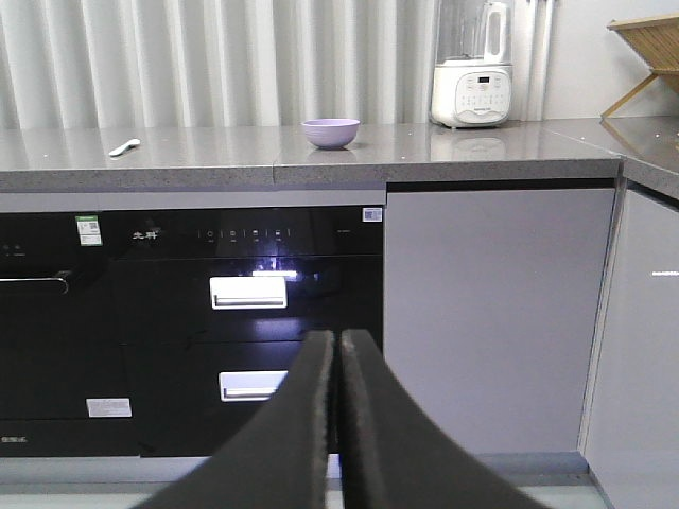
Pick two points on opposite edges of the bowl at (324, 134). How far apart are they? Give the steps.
Physical span ~ 11.3 cm
Edge pixels: (305, 134), (355, 134)
Span in the image = 355 - 305 = 50 px
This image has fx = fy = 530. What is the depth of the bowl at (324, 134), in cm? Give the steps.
Distance from the camera = focal length * physical span / span in the image = 530 * 11.3 / 50 = 119.8 cm
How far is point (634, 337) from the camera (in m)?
1.014
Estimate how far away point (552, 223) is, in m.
1.068
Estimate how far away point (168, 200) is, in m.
1.067
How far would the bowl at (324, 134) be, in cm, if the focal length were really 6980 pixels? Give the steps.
Distance from the camera = focal length * physical span / span in the image = 6980 * 11.3 / 50 = 1577.5 cm
